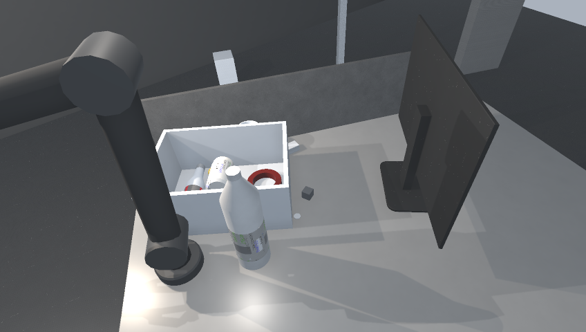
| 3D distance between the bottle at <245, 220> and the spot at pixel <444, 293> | 19.6 in. |
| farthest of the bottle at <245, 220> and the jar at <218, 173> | The jar. |
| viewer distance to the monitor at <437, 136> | 29.2 in. |
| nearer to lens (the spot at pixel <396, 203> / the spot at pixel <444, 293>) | The spot at pixel <444, 293>. |
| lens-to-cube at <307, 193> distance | 37.6 in. |
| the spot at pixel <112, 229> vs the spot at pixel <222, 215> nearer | The spot at pixel <222, 215>. |
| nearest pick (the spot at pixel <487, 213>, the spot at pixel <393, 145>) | The spot at pixel <487, 213>. |
